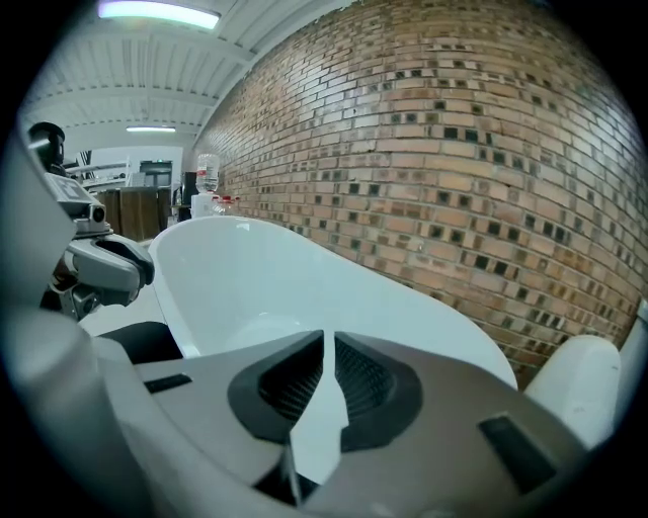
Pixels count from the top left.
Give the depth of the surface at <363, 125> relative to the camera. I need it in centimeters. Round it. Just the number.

53

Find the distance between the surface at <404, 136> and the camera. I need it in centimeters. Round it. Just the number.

45

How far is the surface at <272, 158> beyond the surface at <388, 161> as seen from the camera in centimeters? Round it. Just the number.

41

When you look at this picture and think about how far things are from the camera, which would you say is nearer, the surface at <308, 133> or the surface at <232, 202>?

surface at <308, 133>

